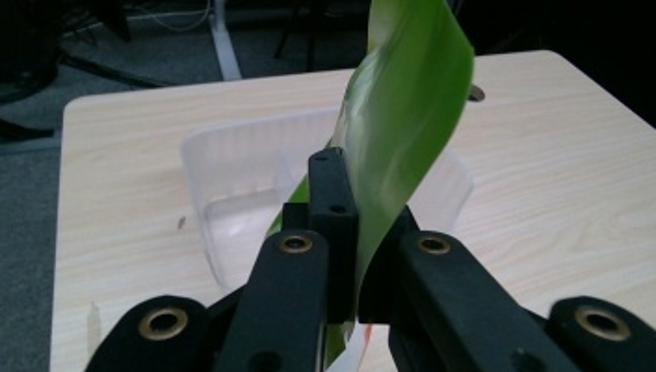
The spot at pixel (75, 147) has a depth from the camera of 429 millimeters.
The spot at pixel (420, 127) has a depth from the camera of 78 millimeters.
The spot at pixel (422, 140) has a depth from the camera of 77 millimeters.
The spot at pixel (2, 132) has a depth from the camera of 1130 millimeters.
The spot at pixel (91, 218) has a depth from the camera of 376 millimeters.
The spot at pixel (521, 285) has a depth from the camera of 403 millimeters.
